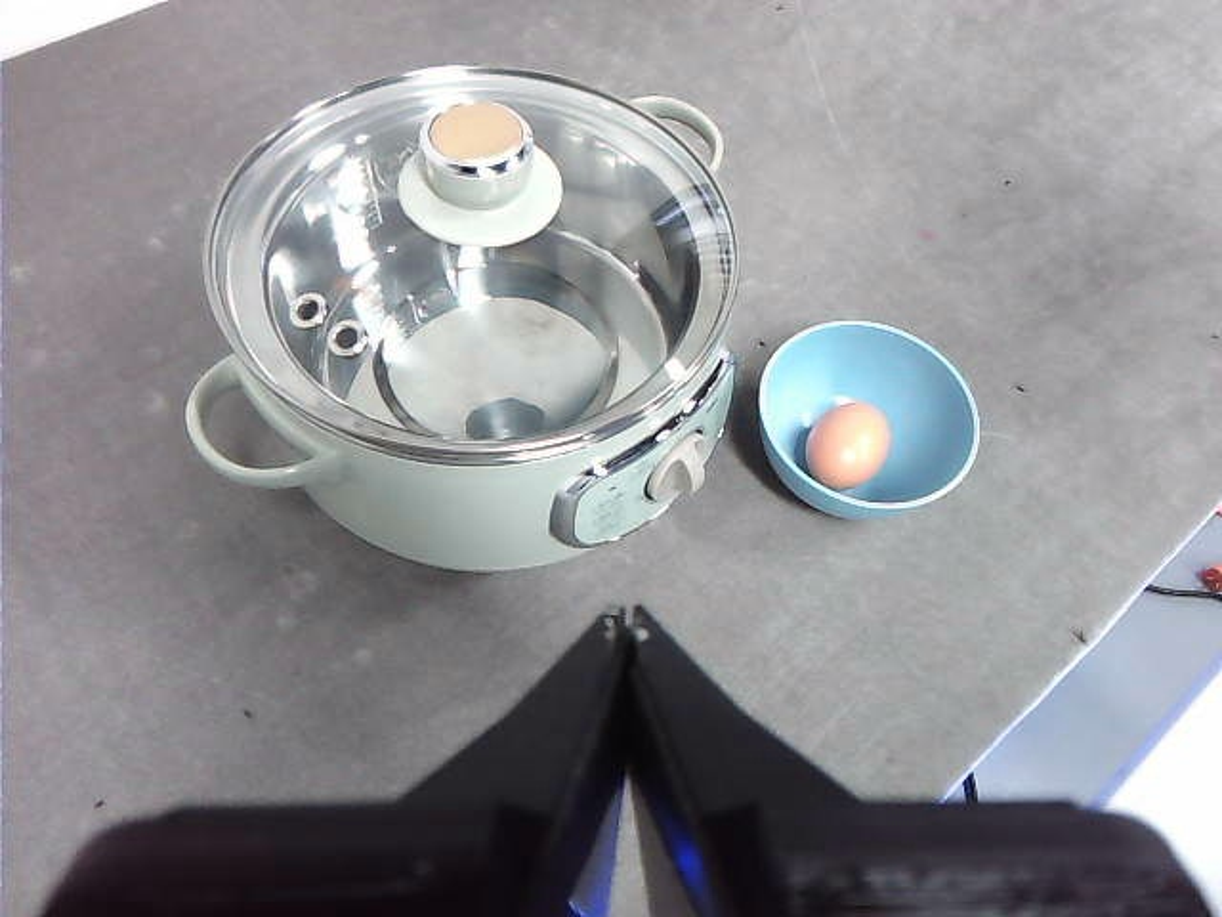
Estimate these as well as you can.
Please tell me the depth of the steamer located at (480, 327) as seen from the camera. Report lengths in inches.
20.1 in
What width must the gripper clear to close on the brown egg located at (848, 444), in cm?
4.4 cm
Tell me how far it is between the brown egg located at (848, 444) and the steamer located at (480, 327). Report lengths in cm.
22.1 cm
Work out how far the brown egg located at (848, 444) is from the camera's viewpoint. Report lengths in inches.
18.6 in
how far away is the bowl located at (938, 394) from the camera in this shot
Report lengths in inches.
19.1 in
